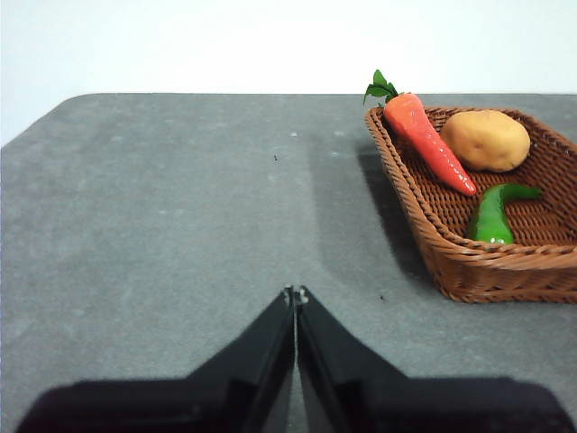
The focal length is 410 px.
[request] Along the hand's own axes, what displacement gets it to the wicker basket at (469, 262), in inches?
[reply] Go 4.1 in to the right, 1.6 in down and 4.2 in forward.
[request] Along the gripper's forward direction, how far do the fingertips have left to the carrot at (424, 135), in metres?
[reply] The carrot at (424, 135): 0.309 m.
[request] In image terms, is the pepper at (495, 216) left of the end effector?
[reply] no
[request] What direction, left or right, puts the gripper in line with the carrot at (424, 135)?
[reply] Right!
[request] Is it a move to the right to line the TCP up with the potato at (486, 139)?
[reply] yes
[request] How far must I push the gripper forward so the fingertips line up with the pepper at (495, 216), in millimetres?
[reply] It's 183 mm.
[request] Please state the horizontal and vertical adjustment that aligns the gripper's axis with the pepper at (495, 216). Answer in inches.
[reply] Aligning the claw with the pepper at (495, 216) in the gripper's frame takes 6.1 in to the right and 1.5 in down.
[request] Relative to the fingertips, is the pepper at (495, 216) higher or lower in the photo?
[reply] In the photo, the pepper at (495, 216) appears higher than the fingertips.
